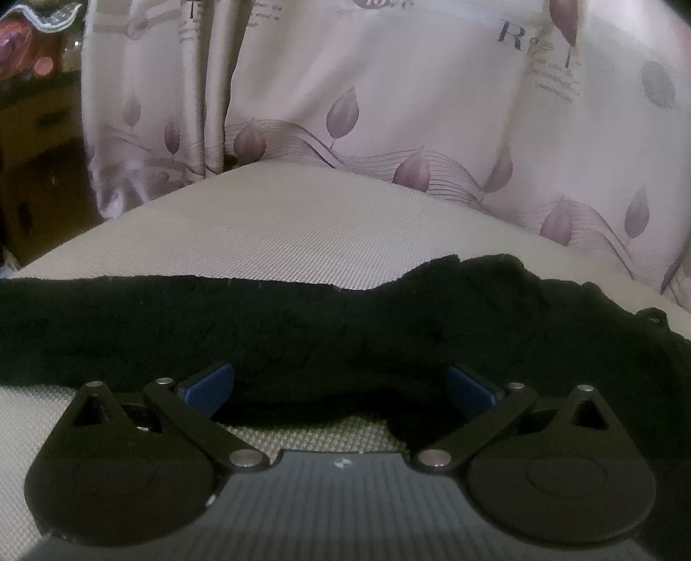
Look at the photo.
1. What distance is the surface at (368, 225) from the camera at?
About 38.1 cm.
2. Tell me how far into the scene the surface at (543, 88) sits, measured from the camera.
Approximately 32.2 cm.
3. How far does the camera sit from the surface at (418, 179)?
About 49.8 cm.
